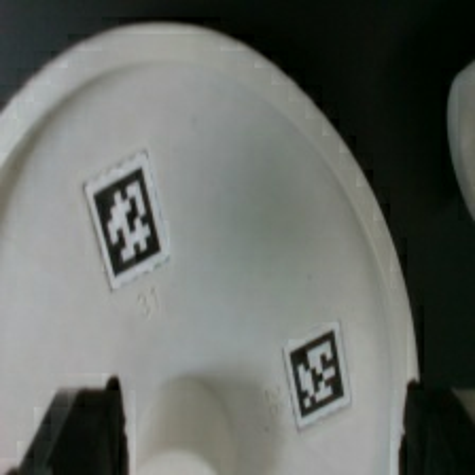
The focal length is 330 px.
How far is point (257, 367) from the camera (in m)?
0.15
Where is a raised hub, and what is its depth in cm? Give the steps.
Location: (202, 414)
Edges: (147, 426), (227, 426)
Size in pixels = 227 - 147 = 80 px
Physical size ≈ 3.4 cm
Distance from the camera = focal length * physical size / size in pixels = 330 * 3.4 / 80 = 14.0 cm
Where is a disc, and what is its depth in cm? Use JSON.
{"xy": [213, 191], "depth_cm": 12.9}
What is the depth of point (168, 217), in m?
0.13
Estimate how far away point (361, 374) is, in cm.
14.7
